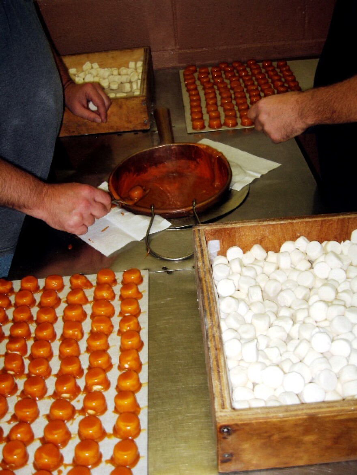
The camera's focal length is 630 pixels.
> i need the depth for the white napkin near <120, 228>
In metres, please. Digits only.
1.056
> Which is farther from the spot the photo was taken from, the baking sheet near <219, 107> or the spot at pixel <172, 309>?
baking sheet near <219, 107>
> What's the camera's distance to the pile of marshmallow near <110, 77>? In metres, please. Digits only.
1.464
